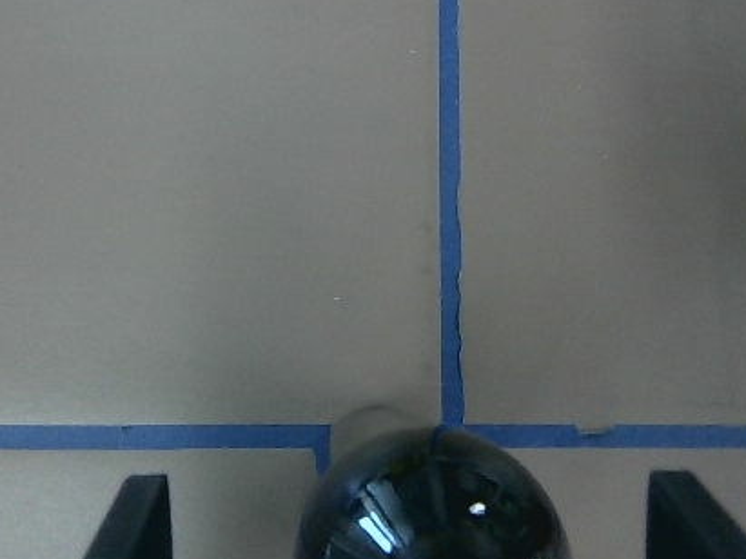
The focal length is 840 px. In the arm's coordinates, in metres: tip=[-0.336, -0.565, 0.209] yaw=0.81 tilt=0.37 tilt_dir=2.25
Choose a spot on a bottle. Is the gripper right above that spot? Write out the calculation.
Bottle: pixel (429, 530)
Going straight down, the gripper lands at: (381, 479)
Error right in the picture: about 0.010 m
Error up in the picture: about -0.011 m
Picture right, in the arm's axes = (cos(yaw), sin(yaw)) = (cos(0.81), sin(0.81)) = (0.689, 0.724)
Picture up, in the arm's axes = (-sin(yaw), cos(yaw)) = (-0.724, 0.689)
Move = error right * picture right + error up * picture up = 0.010 * (0.689, 0.724) + (-0.011) * (-0.724, 0.689) = (0.015, 0.000) m
New position = tip + move = (-0.336, -0.565) + (0.015, 0.000) = (-0.321, -0.565) m
Length of the move = sqrt(0.015^2 + 0.000^2) = 0.015 m
Lined up (within 0.02 m)? 0.015 < 0.02, so yes
